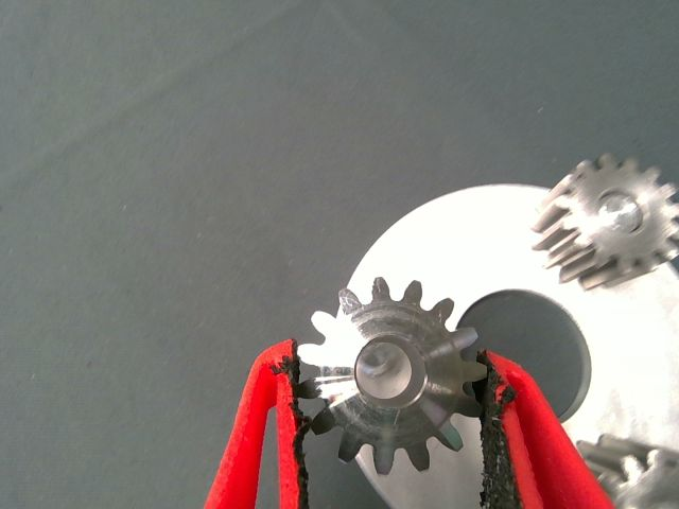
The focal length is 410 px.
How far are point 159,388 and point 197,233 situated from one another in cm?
6.2

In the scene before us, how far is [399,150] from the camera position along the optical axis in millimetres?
178

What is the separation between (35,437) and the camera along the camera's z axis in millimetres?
152

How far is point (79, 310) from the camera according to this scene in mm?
165

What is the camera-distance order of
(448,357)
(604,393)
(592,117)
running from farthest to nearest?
(592,117)
(604,393)
(448,357)

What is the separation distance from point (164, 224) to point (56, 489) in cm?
10.4

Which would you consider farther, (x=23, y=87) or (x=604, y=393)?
(x=23, y=87)

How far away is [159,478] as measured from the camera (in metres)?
0.146

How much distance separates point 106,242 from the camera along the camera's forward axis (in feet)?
0.563

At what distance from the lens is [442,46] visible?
0.629ft

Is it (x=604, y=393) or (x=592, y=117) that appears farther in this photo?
(x=592, y=117)

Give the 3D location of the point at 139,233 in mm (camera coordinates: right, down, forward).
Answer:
(-87, -10, 172)

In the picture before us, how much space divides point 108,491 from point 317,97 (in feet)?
0.580

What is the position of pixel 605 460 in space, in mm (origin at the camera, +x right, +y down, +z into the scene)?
(83, 65, 131)

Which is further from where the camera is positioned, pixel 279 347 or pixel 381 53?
pixel 381 53

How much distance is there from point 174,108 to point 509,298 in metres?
0.167

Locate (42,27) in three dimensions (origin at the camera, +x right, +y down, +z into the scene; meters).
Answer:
(-0.152, -0.116, 0.205)

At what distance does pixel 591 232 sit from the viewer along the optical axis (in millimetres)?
128

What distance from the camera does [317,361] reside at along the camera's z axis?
89mm

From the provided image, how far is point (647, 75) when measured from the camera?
183 millimetres

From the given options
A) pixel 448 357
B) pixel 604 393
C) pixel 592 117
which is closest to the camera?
pixel 448 357

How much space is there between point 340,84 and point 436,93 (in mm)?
44

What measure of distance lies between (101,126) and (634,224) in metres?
0.217
